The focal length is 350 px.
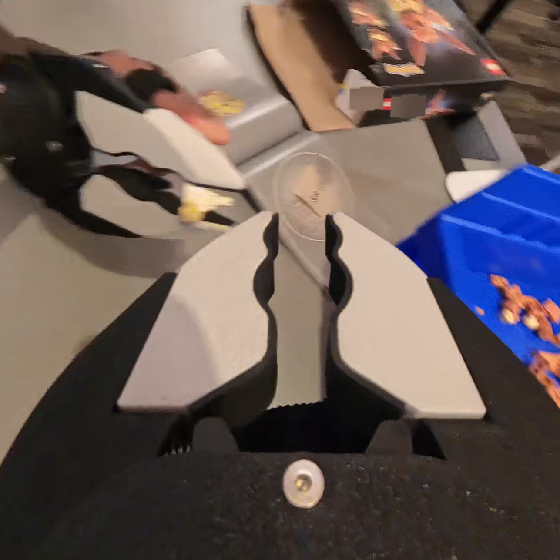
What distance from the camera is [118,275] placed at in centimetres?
33.1

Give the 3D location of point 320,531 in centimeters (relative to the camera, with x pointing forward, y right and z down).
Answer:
(4.9, 0.6, 3.2)

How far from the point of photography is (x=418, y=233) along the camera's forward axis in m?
0.234

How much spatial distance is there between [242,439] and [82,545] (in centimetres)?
28.1

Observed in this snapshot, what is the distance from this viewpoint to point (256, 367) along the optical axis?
73mm

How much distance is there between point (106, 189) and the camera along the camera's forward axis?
0.197 m

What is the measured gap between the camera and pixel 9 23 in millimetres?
389

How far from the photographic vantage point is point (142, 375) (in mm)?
73

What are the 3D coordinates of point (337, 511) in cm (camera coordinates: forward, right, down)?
(5.1, 0.8, 3.1)

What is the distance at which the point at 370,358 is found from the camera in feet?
0.243

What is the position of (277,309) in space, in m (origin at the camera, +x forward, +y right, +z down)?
(0.358, 0.000, 0.026)

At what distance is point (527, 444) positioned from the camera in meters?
0.060

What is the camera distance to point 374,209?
433mm
